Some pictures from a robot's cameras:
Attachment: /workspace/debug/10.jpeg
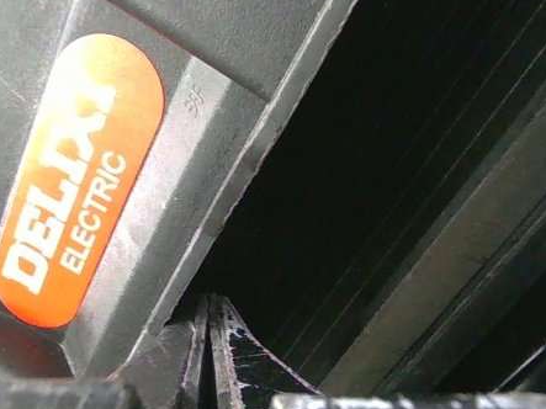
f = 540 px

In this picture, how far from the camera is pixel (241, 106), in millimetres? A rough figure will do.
roughly 103 millimeters

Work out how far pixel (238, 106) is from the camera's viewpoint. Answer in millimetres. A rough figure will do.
roughly 102 millimeters

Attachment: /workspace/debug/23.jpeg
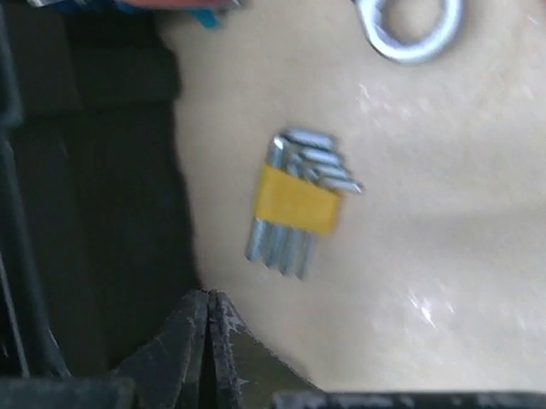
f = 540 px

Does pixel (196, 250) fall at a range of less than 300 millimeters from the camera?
yes

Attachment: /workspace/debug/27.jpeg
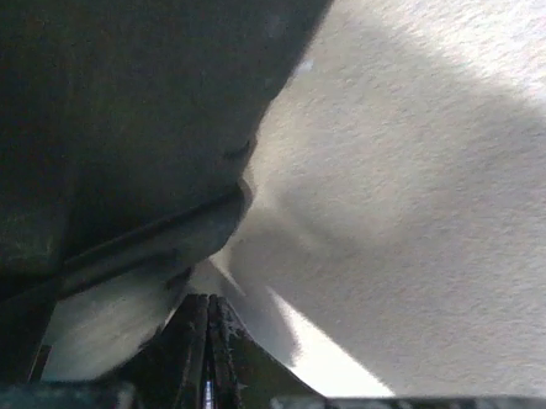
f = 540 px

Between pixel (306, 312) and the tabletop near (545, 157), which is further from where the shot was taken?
pixel (306, 312)

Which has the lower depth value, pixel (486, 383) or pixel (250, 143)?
pixel (486, 383)

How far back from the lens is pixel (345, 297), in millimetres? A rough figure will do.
roughly 135 millimeters

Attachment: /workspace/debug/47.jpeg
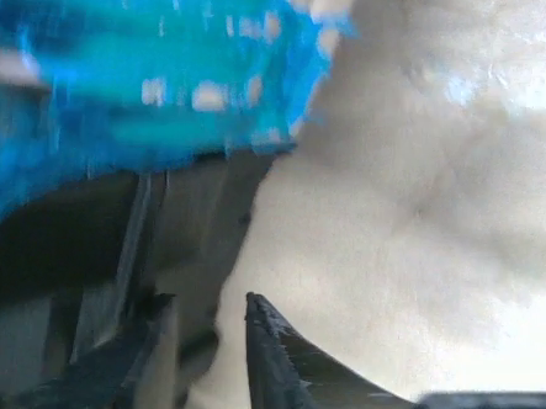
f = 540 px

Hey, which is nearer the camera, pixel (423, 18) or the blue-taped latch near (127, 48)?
the blue-taped latch near (127, 48)

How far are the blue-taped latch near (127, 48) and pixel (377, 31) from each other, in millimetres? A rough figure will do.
roughly 113 millimeters

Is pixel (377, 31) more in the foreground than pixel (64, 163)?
no

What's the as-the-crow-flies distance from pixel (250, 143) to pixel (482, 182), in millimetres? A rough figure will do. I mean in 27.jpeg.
roughly 58 millimeters

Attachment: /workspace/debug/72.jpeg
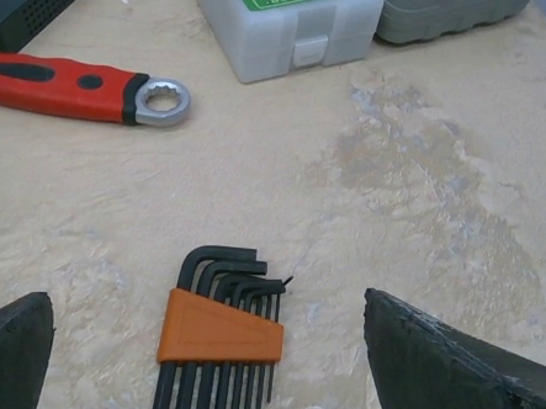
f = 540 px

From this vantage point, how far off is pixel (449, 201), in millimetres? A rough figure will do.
roughly 285 millimeters

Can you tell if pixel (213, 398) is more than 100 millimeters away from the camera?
yes

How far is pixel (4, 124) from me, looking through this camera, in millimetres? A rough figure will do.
roughly 279 millimeters

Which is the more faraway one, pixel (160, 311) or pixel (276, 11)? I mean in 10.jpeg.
pixel (160, 311)

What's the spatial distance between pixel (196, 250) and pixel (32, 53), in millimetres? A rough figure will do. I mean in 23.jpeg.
roughly 133 millimeters

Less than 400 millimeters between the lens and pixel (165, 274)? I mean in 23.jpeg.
yes

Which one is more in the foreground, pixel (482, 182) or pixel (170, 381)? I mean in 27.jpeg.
pixel (170, 381)

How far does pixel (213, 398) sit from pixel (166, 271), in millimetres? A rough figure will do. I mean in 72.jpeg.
roughly 61 millimeters

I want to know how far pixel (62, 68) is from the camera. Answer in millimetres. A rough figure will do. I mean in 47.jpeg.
roughly 81 millimeters

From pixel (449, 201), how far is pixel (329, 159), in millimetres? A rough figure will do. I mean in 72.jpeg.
roughly 64 millimeters

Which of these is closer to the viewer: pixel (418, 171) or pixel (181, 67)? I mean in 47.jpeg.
pixel (181, 67)

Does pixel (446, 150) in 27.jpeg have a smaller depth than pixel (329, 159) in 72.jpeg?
yes

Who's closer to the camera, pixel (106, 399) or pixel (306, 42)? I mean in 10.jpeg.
pixel (106, 399)

